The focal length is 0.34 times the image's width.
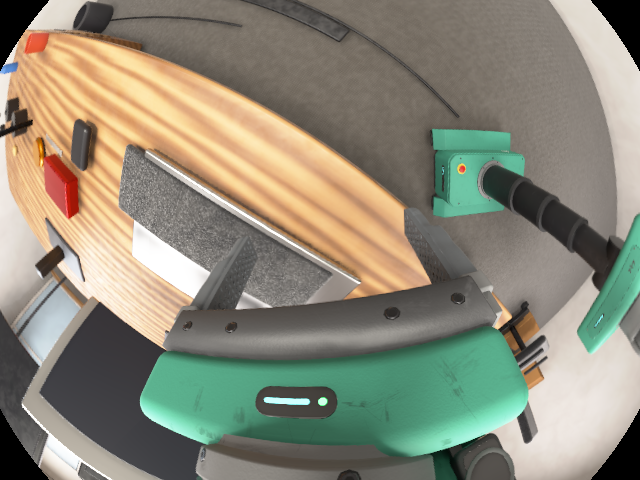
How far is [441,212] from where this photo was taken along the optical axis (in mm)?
1029

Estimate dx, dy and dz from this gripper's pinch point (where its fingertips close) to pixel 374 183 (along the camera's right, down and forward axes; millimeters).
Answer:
(89, -92, 203)

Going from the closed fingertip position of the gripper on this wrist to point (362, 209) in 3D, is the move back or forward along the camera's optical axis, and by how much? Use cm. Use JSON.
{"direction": "forward", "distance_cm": 22.5}

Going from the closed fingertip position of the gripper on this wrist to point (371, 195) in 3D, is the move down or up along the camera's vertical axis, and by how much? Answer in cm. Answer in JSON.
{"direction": "up", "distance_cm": 7.3}

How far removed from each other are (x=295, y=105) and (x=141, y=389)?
3.860ft

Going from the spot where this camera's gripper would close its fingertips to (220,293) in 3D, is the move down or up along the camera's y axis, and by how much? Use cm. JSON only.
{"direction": "down", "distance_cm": 3.3}

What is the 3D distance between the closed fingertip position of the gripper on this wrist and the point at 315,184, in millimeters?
226

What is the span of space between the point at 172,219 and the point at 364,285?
0.43 metres

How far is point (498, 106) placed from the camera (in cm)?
77.9

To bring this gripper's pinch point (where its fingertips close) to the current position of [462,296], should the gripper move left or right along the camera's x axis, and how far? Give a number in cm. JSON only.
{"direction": "right", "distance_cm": 3.8}

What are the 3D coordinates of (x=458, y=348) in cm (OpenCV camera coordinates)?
(3.3, 2.6, 4.0)

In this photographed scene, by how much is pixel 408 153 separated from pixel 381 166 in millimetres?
163

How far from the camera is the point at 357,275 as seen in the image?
1.489ft

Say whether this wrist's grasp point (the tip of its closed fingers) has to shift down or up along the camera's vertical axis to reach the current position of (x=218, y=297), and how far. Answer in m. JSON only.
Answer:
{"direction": "down", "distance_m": 0.034}

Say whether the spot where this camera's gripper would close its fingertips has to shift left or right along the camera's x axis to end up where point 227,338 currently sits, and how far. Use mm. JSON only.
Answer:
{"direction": "left", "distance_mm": 33}

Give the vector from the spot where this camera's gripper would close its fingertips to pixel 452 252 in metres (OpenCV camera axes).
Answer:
(0.058, 0.010, -0.064)

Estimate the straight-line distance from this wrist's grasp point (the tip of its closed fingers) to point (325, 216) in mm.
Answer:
239

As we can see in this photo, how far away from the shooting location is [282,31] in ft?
2.31

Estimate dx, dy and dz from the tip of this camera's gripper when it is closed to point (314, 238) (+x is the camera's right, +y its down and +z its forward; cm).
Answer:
(-1.5, 0.1, 26.1)

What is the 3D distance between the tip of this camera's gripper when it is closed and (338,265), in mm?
275
